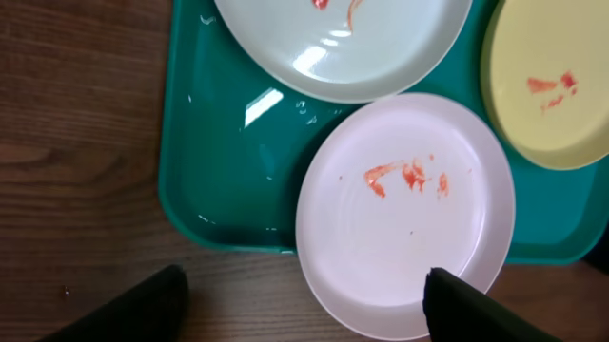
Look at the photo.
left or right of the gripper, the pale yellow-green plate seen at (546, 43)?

Easy: right.

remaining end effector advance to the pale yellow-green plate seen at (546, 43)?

Looks like 21.3 centimetres.

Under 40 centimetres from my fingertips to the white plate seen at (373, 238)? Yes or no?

yes

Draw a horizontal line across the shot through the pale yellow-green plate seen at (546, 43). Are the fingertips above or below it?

The fingertips appear below the pale yellow-green plate seen at (546, 43) in the shot.

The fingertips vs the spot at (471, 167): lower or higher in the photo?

In the photo, the fingertips appear lower than the spot at (471, 167).

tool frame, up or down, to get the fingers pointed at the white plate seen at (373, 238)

In the gripper frame, pointing straight at the white plate seen at (373, 238) requires the gripper to move down.

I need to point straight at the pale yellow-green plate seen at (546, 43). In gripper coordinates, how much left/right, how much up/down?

You'd move 20.6 centimetres to the right and 5.6 centimetres up.

